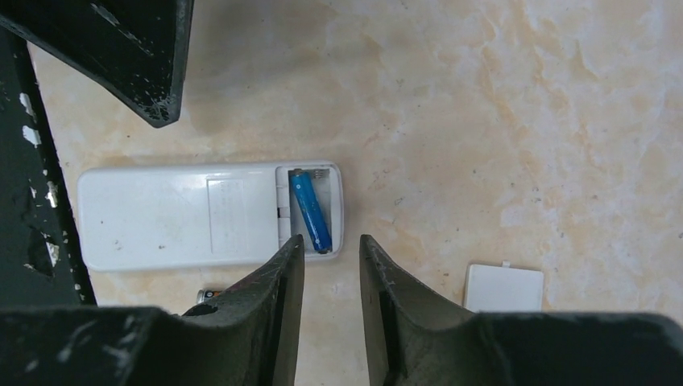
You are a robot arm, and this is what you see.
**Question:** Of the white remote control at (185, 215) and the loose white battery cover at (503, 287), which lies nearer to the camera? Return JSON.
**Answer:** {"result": "white remote control"}

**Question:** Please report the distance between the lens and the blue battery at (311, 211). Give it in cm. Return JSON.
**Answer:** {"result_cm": 18.4}

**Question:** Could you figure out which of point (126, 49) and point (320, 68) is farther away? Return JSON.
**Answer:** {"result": "point (320, 68)"}

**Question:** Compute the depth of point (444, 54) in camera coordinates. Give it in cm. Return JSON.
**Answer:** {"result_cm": 20.1}

